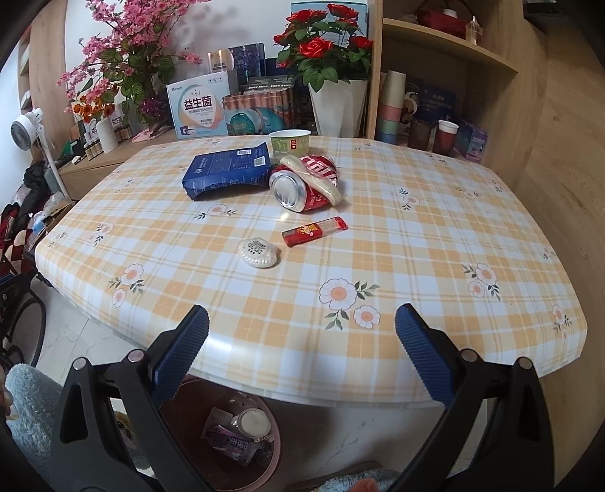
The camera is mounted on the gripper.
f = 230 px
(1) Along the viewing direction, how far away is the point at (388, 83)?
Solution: The depth is 0.483 metres.
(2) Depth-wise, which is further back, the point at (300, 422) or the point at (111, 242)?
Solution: The point at (300, 422) sits farther back.
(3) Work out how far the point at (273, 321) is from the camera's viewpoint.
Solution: Estimated at 0.215 metres.
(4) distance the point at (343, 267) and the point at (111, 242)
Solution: About 0.377 metres apart.
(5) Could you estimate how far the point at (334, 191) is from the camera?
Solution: That's 0.323 metres.
